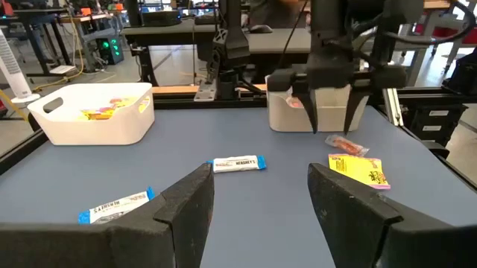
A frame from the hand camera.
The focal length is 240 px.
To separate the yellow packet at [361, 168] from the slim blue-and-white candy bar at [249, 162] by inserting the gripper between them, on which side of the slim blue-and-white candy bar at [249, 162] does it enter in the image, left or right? right
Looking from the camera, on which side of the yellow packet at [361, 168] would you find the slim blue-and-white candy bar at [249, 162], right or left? left
